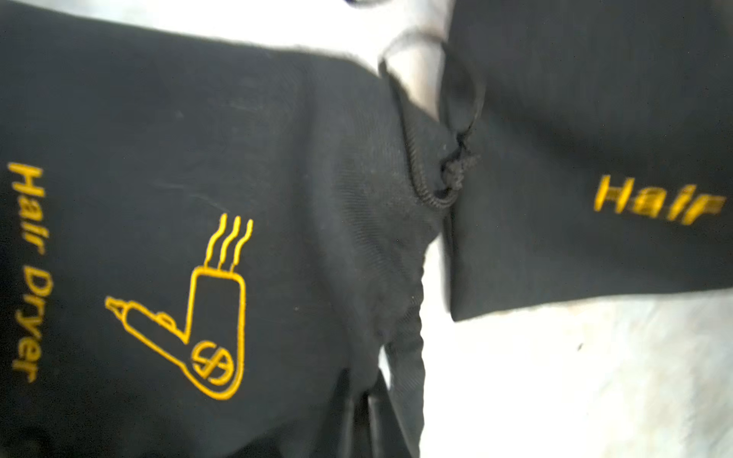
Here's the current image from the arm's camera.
**left or right of the gripper, the black pouch at (591,208)?**
Right

**Does the direction the gripper faces take it within 3.9 centimeters of the drawstring at (441,199)? Return a boolean.**
False

**Teleop check — nudging the hand 8 centimeters forward, would it still be short of the black pouch at (591,208)? Return a boolean.**
False

**Say whether I should move up or down, in my camera's view, to point at the black pouch at (591,208).**
Up

